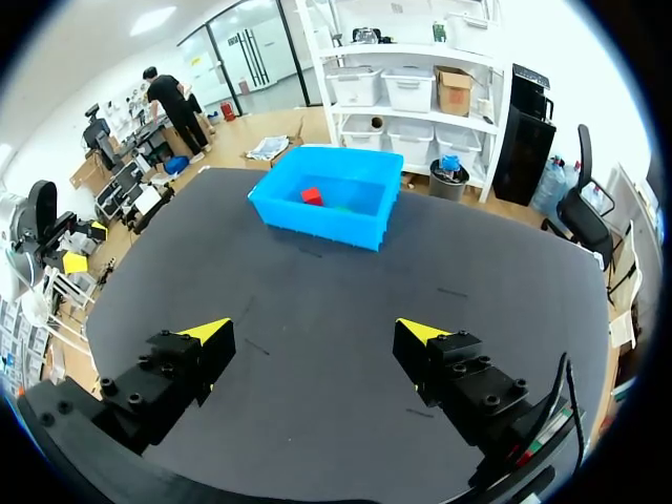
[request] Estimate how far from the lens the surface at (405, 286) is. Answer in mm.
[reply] approximately 277 mm
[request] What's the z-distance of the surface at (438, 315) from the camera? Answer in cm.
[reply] approximately 24.1 cm
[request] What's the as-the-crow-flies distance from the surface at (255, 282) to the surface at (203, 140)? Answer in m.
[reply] approximately 3.291 m
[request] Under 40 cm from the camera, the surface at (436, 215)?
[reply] yes
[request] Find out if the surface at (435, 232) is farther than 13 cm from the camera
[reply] yes
